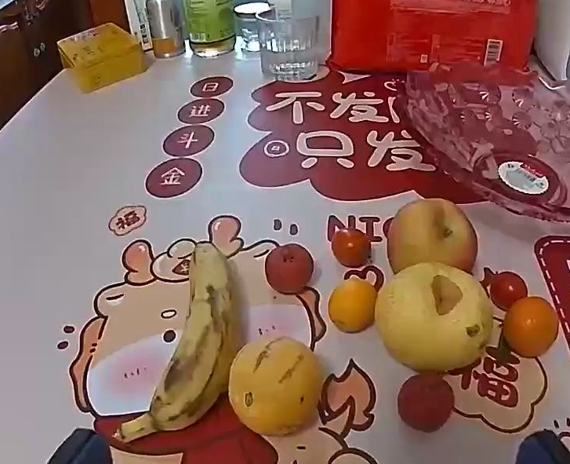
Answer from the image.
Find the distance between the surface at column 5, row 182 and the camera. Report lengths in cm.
It's about 49.2 centimeters away.
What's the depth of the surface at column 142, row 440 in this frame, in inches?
It's roughly 10.5 inches from the lens.
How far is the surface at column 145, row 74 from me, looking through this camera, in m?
Depth: 0.669 meters.
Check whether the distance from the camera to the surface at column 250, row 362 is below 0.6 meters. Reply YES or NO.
YES
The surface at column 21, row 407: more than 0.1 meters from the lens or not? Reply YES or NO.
YES
